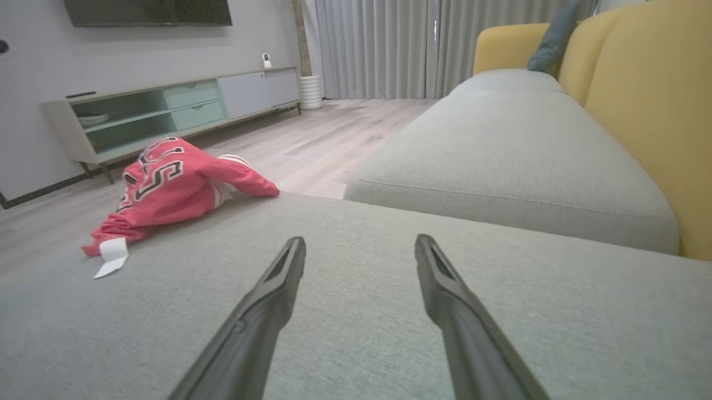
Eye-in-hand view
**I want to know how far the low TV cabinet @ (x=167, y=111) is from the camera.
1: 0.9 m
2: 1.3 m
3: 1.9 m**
3

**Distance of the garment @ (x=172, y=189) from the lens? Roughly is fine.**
0.3 m

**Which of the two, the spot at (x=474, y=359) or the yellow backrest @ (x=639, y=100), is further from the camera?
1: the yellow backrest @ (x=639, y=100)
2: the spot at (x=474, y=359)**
1

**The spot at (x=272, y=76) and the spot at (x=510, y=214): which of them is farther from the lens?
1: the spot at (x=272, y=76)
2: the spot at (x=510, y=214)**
1

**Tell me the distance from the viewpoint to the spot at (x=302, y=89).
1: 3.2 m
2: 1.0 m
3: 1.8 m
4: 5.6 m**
1

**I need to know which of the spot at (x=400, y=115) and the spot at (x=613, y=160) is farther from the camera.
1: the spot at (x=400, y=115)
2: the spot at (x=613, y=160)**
1

